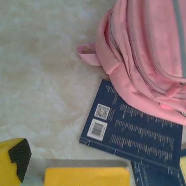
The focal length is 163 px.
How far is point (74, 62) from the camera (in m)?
0.349
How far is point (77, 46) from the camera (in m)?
0.338
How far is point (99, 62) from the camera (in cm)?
33.6
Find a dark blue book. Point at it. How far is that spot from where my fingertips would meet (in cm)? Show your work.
Where the fingertips would meet: pixel (110, 147), depth ~ 9.4 cm
Dark blue book: pixel (135, 131), depth ~ 30.8 cm
Forward = object depth - fingertip depth = 30.8 - 9.4 = 21.4 cm
Right of the fingertips ~ 5.1 cm
Down from the fingertips ~ 4.6 cm
Straight-line distance = sqrt(forward**2 + right**2 + down**2) = sqrt(21.4**2 + 5.1**2 + 4.6**2) = 22.5 cm
